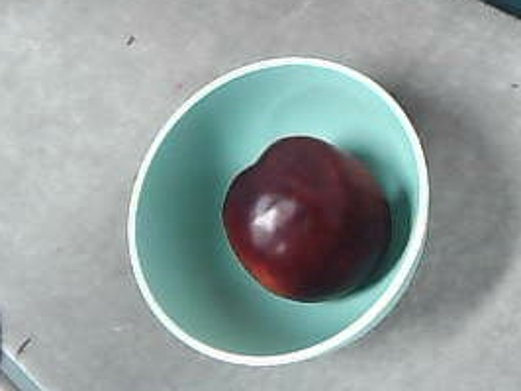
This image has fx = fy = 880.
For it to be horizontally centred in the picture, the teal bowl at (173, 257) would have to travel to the right.
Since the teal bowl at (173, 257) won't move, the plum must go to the left in the image to meet it.
